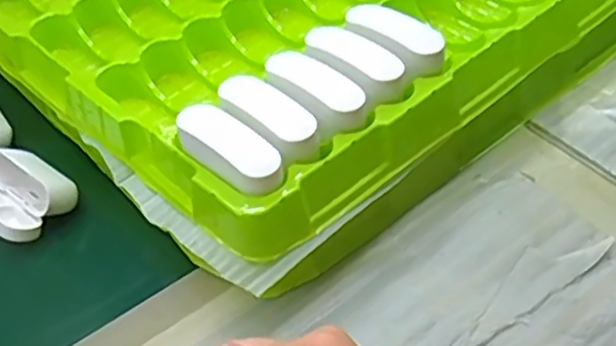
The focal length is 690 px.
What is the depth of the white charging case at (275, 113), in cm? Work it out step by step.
Opposite edges: (228, 78), (318, 155)
True size ~ 6.2 cm
Size in pixels = sqrt((318 - 228)**2 + (155 - 78)**2) = 118 px
Distance from the camera = focal length * true size / size in pixels = 690 * 6.2 / 118 = 36.3 cm
